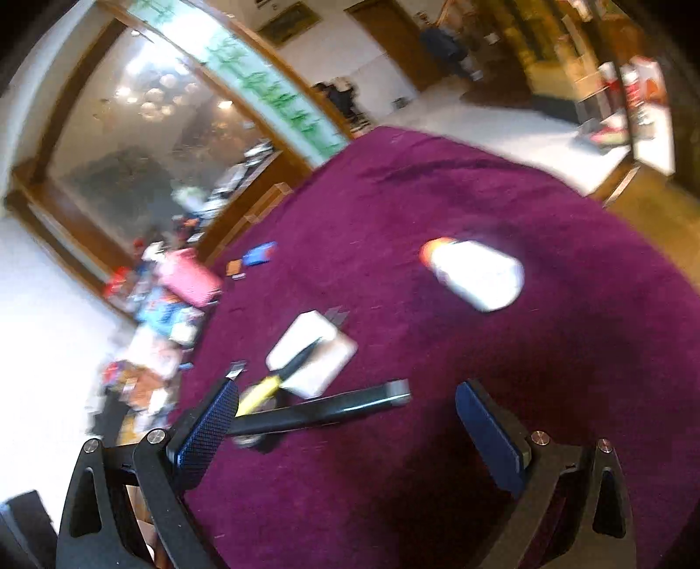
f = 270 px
The camera sees the orange cap at pixel (429,251) at a depth of 16.9 centimeters.
Taking the black marker at pixel (320,412) as the reference, the white charger at pixel (327,367) is farther away by 3.7 centimeters.
Ranking the spot at (442,85) and the yellow pen at pixel (263,392) by depth, the farther comes out as the spot at (442,85).
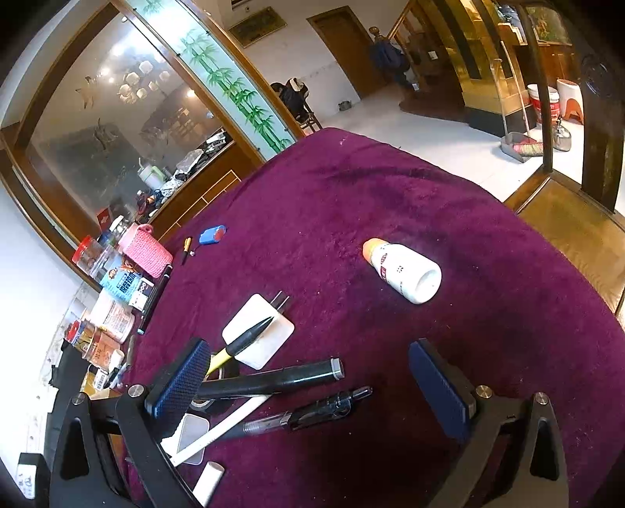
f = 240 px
The camera sees the pink knitted pouch at pixel (146,250) at a depth of 47.6 centimeters.
Taking the orange cap at pixel (372,249) as the reference, the spot at (109,216) is farther away by 93.6 centimeters.
Ranking the purple cloth at pixel (508,312) and the white plug adapter at pixel (247,318) by depth, the farther comes out as the white plug adapter.
